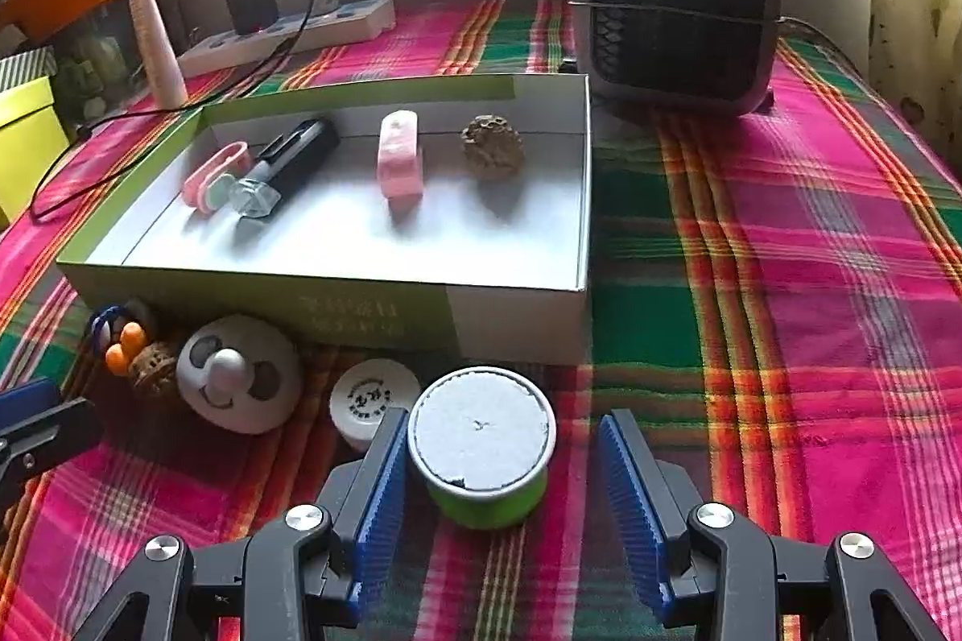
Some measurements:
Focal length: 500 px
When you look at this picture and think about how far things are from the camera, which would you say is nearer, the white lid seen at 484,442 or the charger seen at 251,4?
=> white lid
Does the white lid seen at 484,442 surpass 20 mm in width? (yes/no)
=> Yes
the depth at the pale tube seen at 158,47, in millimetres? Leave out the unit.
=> 326
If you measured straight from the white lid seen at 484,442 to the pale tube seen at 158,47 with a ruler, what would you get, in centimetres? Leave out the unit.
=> 45.6
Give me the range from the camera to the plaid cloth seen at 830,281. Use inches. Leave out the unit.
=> 6.7
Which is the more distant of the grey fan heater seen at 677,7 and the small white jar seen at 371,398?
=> grey fan heater
